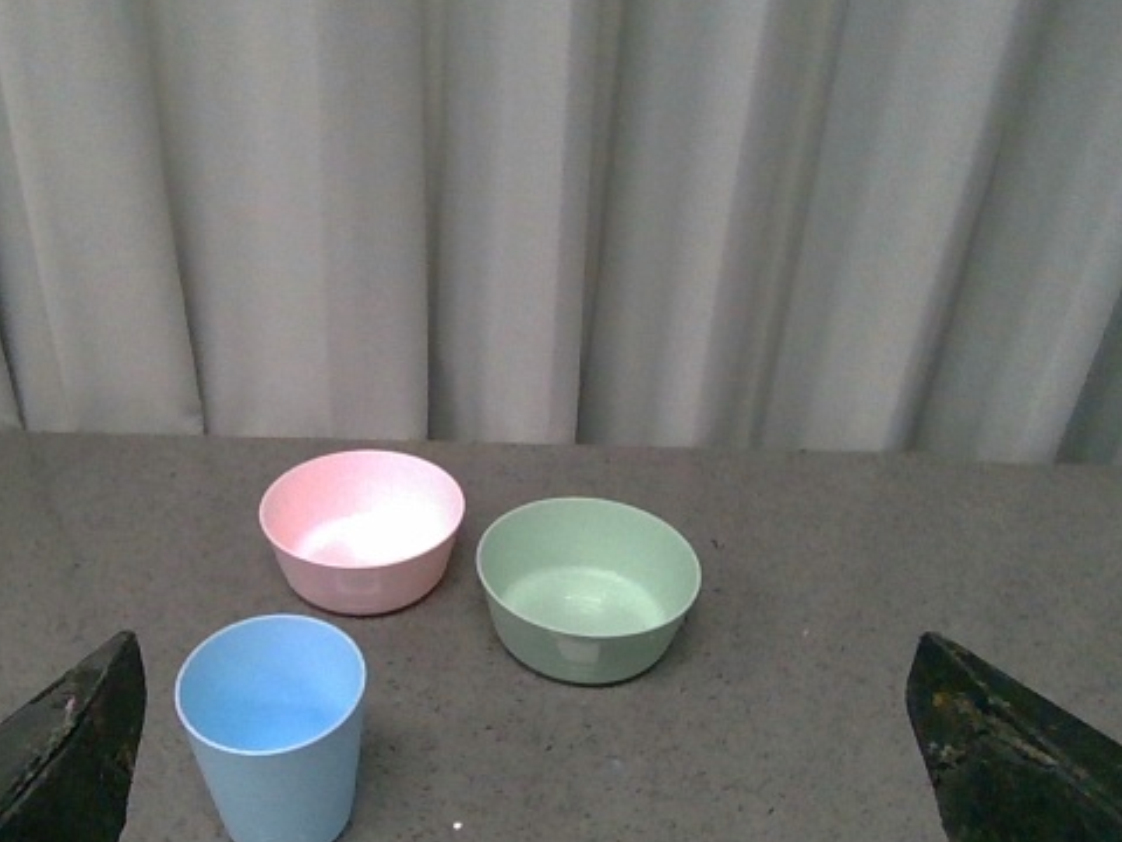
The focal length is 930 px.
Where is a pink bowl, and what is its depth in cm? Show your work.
Position in the image: (361, 525)
Edges: (265, 532), (454, 532)
Span in pixels = 454 − 265 = 189 px
Physical span ≈ 11.2 cm
Distance from the camera = focal length × physical span / span in pixels = 930 × 11.2 / 189 = 55.1 cm
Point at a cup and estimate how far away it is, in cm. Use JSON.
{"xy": [272, 688], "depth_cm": 41.6}
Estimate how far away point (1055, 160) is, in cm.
60.8
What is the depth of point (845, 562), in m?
0.576
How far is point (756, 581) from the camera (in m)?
0.560
